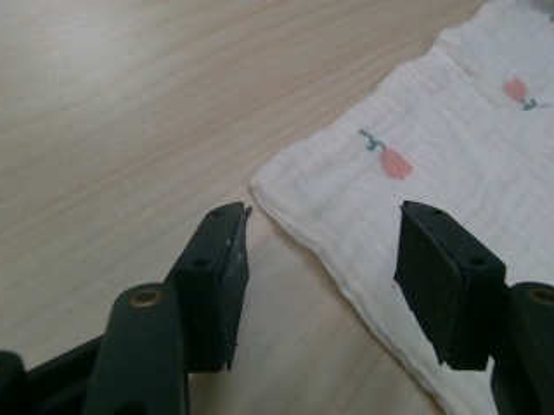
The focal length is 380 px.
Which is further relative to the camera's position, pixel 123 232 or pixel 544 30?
pixel 544 30

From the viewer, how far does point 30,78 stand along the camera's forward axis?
150mm

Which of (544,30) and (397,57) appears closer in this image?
(397,57)

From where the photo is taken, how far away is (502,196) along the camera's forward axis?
164 millimetres

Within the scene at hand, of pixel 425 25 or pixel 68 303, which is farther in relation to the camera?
pixel 425 25

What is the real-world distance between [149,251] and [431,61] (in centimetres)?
17.8

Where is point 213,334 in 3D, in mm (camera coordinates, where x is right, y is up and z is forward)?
(-12, -25, 73)

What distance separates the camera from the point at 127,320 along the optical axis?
0.062 metres

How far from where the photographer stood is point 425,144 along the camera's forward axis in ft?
0.561

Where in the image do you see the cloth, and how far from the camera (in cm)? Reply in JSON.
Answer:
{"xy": [482, 130], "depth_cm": 18.3}

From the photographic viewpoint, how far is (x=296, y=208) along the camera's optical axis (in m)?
0.142

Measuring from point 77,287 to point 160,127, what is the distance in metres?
0.067

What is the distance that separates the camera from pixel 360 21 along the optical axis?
21.1 cm

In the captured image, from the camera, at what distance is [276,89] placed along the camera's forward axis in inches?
6.75

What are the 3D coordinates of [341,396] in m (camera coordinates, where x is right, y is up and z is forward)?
(0.020, -0.057, 0.112)

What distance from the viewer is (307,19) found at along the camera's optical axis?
7.95 inches

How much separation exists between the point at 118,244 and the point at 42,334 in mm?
32

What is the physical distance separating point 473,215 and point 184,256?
0.129 metres
